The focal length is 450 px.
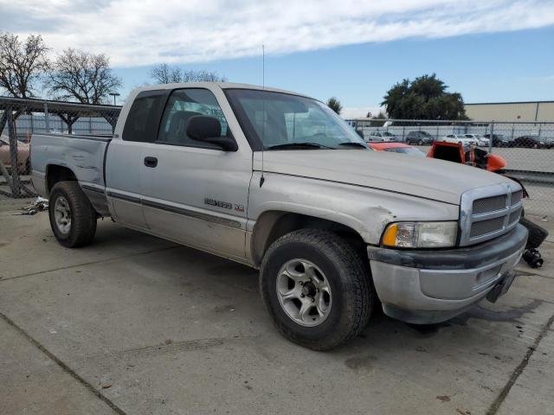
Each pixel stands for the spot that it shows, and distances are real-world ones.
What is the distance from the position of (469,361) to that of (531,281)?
89.2 inches

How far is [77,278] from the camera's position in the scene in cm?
447

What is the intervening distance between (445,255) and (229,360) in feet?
5.12

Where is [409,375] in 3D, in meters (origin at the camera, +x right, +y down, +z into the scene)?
(0.86, 1.10, 2.92)

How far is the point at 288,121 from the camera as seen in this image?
13.0 feet

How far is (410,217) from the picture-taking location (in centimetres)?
263

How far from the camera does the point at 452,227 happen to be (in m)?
2.65

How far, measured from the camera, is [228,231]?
3590 mm

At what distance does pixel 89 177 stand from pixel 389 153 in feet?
10.7

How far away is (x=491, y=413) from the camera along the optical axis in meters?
2.54

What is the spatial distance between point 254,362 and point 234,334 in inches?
17.6

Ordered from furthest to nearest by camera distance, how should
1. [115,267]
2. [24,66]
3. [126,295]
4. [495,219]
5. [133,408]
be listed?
[24,66]
[115,267]
[126,295]
[495,219]
[133,408]

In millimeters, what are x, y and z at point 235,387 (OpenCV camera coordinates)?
(-249, 1093, 2717)

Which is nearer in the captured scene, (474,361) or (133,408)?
(133,408)

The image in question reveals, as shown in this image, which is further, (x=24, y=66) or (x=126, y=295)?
(x=24, y=66)

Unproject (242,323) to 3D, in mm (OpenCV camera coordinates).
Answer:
(-274, 934, 3596)

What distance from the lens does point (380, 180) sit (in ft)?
9.29

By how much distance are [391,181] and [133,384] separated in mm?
2006

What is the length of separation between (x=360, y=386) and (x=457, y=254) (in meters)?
1.00

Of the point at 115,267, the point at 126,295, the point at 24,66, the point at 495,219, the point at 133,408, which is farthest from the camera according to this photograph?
the point at 24,66

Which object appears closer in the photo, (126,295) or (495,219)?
(495,219)

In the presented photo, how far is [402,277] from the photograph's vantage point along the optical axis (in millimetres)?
2645

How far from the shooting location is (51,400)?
2.54 m
